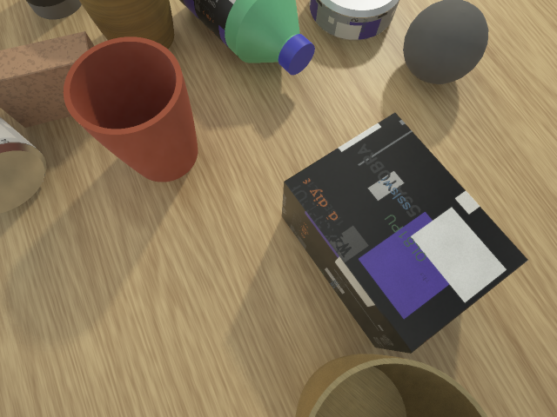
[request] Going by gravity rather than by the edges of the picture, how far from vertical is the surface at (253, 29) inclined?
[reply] About 32°.
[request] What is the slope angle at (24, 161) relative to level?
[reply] About 90°.
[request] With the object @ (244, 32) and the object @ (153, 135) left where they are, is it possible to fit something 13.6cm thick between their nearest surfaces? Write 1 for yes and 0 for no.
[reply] 0
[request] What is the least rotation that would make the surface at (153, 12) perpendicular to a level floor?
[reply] About 3°.
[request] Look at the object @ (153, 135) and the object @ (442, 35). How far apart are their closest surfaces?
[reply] About 19.0cm.
